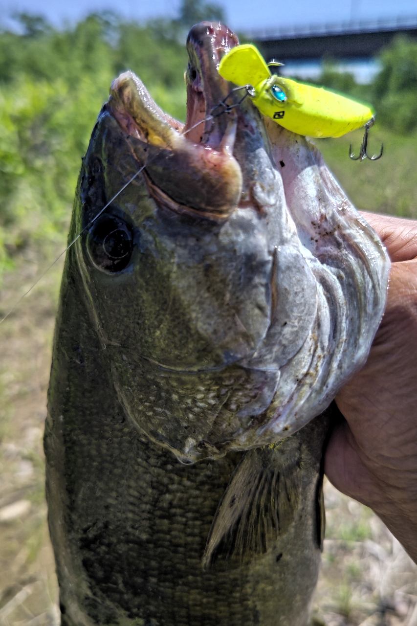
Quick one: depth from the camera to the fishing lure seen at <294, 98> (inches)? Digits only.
7.5
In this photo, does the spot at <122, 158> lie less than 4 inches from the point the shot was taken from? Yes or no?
No.
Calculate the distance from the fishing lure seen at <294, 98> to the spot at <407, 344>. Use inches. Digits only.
3.8
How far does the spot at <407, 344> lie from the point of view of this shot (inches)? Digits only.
9.2
